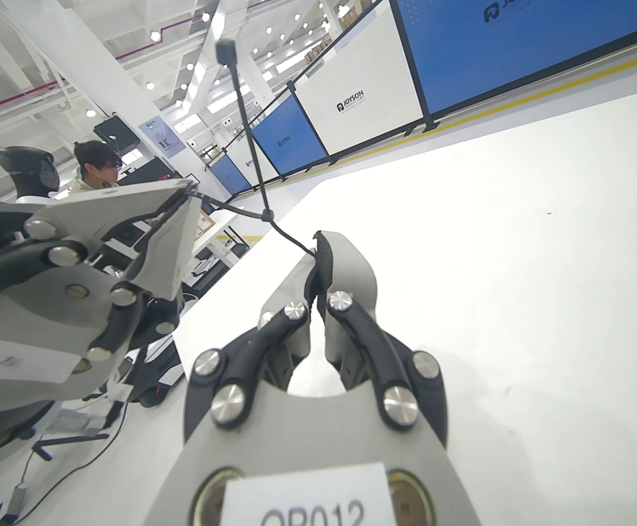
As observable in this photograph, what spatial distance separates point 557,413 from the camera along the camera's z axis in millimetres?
127

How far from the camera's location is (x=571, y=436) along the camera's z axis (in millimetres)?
119

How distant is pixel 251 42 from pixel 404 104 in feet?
17.206

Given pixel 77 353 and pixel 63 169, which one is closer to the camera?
pixel 77 353

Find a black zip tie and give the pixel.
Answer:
(267, 215)

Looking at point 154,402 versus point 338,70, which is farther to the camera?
point 338,70

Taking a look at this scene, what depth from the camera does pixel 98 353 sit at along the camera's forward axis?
0.099 m

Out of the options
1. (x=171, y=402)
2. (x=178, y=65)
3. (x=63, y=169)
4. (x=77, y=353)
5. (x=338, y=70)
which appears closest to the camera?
(x=77, y=353)

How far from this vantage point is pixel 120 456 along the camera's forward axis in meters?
1.257

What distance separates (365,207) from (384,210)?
5.2 cm

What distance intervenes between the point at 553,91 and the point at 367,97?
4.700 ft

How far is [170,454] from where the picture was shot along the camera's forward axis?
3.506ft

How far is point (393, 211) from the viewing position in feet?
1.210

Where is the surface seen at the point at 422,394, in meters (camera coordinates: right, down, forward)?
(0.029, 0.041, 0.064)

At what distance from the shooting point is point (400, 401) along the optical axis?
58 mm

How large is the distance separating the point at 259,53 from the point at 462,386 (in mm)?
7293

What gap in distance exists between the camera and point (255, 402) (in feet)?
0.199

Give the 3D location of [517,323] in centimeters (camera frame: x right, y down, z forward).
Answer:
(14.9, 5.6, 17.0)
